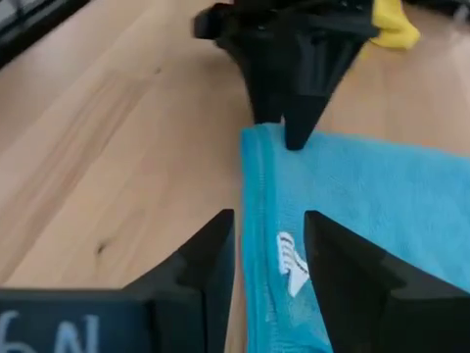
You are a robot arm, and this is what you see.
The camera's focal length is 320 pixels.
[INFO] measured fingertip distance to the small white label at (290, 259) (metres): 0.069
